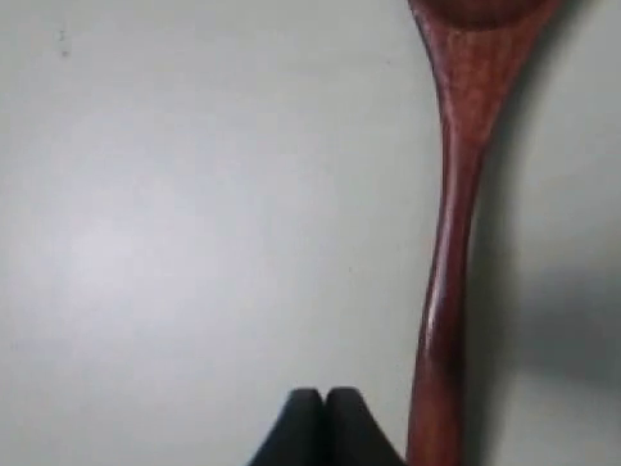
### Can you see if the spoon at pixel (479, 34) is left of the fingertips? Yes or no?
no

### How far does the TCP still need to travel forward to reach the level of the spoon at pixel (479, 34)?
4.1cm

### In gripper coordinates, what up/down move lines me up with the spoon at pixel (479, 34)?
7.1cm up

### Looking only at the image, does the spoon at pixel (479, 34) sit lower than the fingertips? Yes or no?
no

